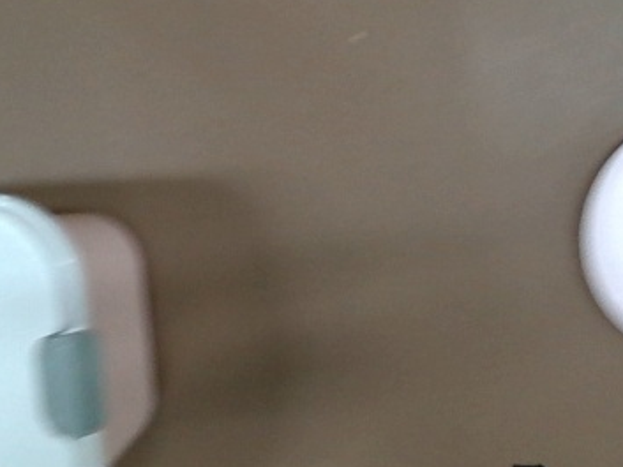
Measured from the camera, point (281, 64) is 535 mm away.
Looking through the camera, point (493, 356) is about 524 mm away.
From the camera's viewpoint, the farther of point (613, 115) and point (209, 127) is point (209, 127).
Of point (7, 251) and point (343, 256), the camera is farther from point (343, 256).
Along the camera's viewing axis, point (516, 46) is 492 mm out.
